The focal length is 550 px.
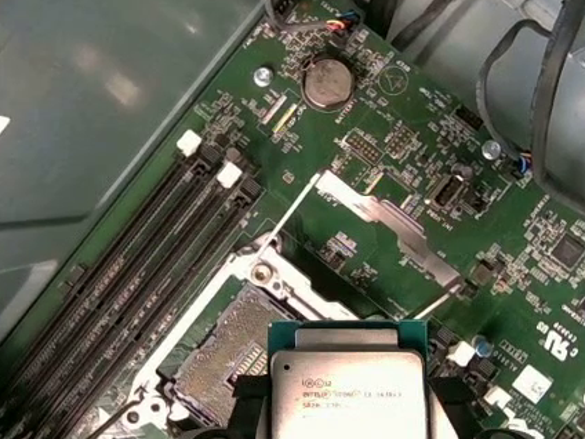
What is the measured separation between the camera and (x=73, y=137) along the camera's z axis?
168 millimetres

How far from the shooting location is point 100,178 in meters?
0.211

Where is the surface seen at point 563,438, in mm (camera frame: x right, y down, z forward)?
(113, 91, 228)

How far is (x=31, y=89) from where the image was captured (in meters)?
0.130

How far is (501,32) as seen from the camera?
23.6cm

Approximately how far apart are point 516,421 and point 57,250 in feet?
0.661

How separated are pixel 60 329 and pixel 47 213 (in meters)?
0.069

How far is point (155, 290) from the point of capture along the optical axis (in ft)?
0.767

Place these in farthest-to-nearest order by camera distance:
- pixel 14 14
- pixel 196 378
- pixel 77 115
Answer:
pixel 196 378 → pixel 77 115 → pixel 14 14

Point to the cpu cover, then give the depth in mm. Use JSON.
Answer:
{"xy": [410, 236], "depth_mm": 228}

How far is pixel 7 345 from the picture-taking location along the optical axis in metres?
0.240

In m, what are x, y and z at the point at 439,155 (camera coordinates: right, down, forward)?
(0.062, -0.027, 0.226)

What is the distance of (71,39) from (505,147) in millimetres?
147

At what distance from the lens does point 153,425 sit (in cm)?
23.7

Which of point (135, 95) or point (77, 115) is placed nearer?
point (77, 115)

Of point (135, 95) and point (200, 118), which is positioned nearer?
point (135, 95)

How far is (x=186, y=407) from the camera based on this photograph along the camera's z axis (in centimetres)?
23.3
